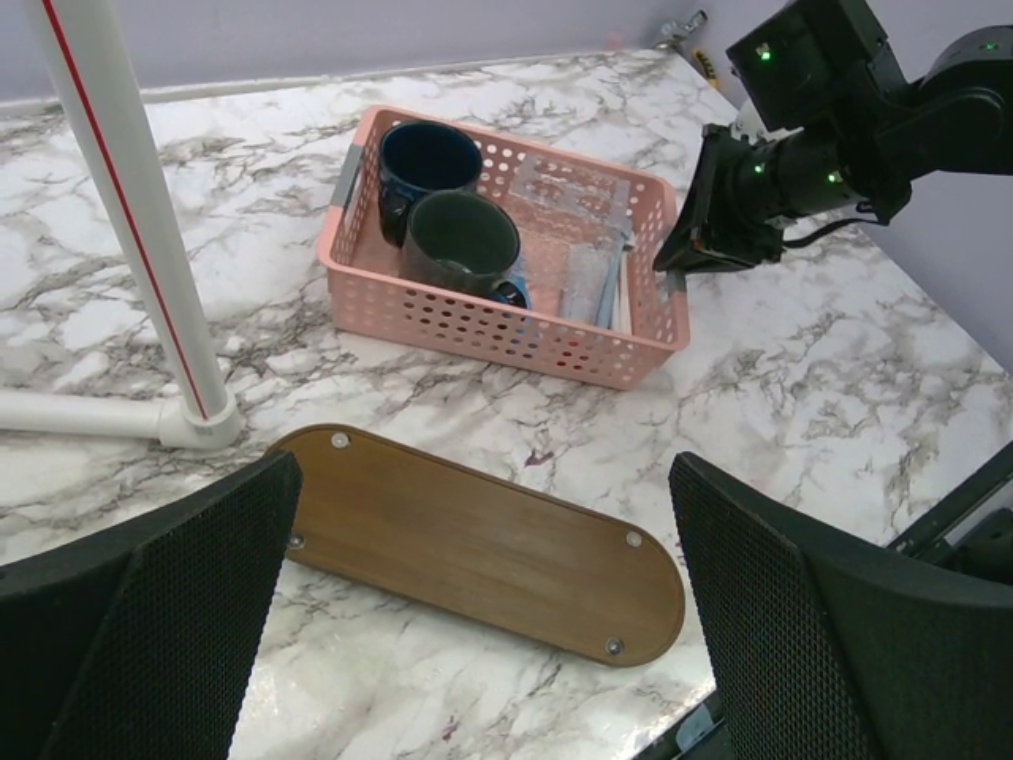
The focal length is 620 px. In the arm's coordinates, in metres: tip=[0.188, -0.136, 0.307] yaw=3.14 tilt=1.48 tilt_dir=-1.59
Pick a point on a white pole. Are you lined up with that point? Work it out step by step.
White pole: at (79, 32)
Going straight down, the gripper lands at: (387, 680)
Error right in the picture: about -0.135 m
Error up in the picture: about 0.134 m
Picture right, in the arm's axes = (cos(yaw), sin(yaw)) = (cos(3.14), sin(3.14)) = (-1.000, 0.002)
Picture up, in the arm's axes = (-sin(yaw), cos(yaw)) = (-0.002, -1.000)
Move = error right * picture right + error up * picture up = -0.135 * (-1.000, 0.002) + 0.134 * (-0.002, -1.000) = (0.135, -0.134) m
New position = tip + move = (0.188, -0.136) + (0.135, -0.134) = (0.323, -0.270) m
Length of the move = sqrt(0.135^2 + (-0.134)^2) = 0.190 m
Lined up (within 0.02 m)? 0.190 >= 0.02, so no
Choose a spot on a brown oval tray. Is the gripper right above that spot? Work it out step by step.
Brown oval tray: at (396, 518)
Going straight down, the gripper lands at: (387, 680)
Error right in the picture: about -0.007 m
Error up in the picture: about 0.096 m
Picture right, in the arm's axes = (cos(yaw), sin(yaw)) = (cos(3.14), sin(3.14)) = (-1.000, 0.002)
Picture up, in the arm's axes = (-sin(yaw), cos(yaw)) = (-0.002, -1.000)
Move = error right * picture right + error up * picture up = -0.007 * (-1.000, 0.002) + 0.096 * (-0.002, -1.000) = (0.007, -0.096) m
New position = tip + move = (0.188, -0.136) + (0.007, -0.096) = (0.195, -0.232) m
Length of the move = sqrt(0.007^2 + (-0.096)^2) = 0.096 m
Lined up (within 0.02 m)? 0.096 >= 0.02, so no
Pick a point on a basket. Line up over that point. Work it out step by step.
Basket: at (377, 304)
Going straight down, the gripper lands at: (387, 680)
Error right in the picture: about -0.040 m
Error up in the picture: about 0.258 m
Picture right, in the arm's axes = (cos(yaw), sin(yaw)) = (cos(3.14), sin(3.14)) = (-1.000, 0.002)
Picture up, in the arm's axes = (-sin(yaw), cos(yaw)) = (-0.002, -1.000)
Move = error right * picture right + error up * picture up = -0.040 * (-1.000, 0.002) + 0.258 * (-0.002, -1.000) = (0.039, -0.258) m
New position = tip + move = (0.188, -0.136) + (0.039, -0.258) = (0.227, -0.394) m
Length of the move = sqrt(0.039^2 + (-0.258)^2) = 0.261 m
Lined up already (within 0.02 m)? 0.261 >= 0.02, so no
